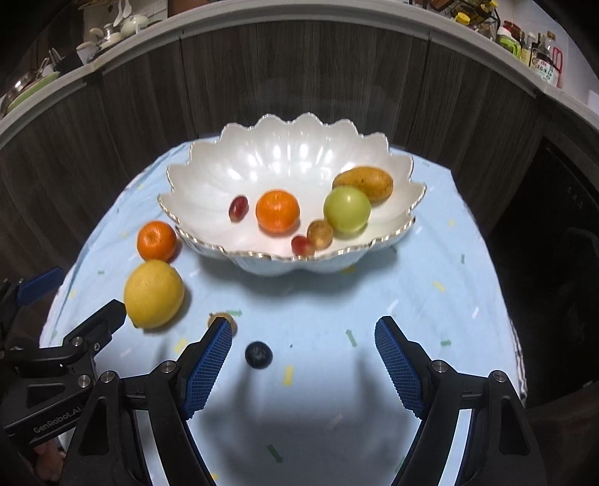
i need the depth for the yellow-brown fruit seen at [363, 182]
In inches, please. roughly 9.5 inches
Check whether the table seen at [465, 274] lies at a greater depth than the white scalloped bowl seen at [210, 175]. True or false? false
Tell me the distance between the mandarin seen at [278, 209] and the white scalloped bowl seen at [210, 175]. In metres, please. roughly 0.130 metres
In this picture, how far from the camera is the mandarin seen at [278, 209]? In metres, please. roughly 0.221 metres
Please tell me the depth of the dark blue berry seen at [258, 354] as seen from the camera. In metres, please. roughly 0.161 metres
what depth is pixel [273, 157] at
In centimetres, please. roughly 32.2 centimetres
